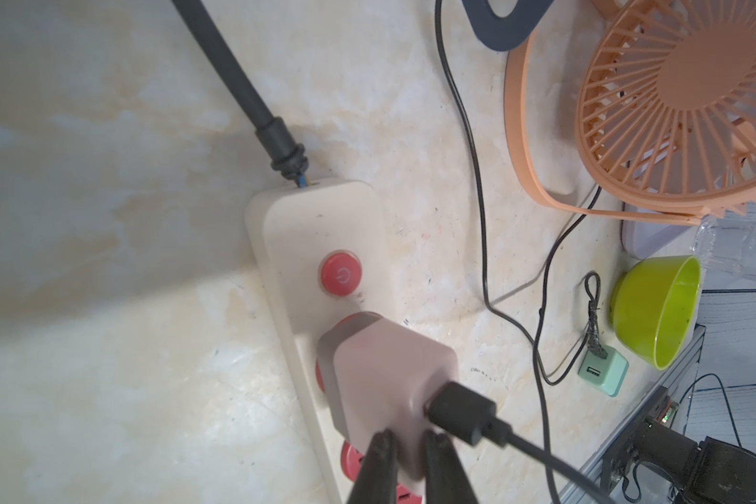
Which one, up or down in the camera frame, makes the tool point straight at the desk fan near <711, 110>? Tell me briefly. Move the hand up.
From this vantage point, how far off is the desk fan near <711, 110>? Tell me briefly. Looks like 15.3 centimeters.
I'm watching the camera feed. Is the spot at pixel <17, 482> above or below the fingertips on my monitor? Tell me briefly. In the 2D image, the spot at pixel <17, 482> is below the fingertips.
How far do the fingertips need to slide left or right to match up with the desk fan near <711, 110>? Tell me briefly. Should be 14.9 centimeters to the right.
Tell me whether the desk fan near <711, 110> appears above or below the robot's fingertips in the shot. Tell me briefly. The desk fan near <711, 110> appears above the robot's fingertips in the shot.
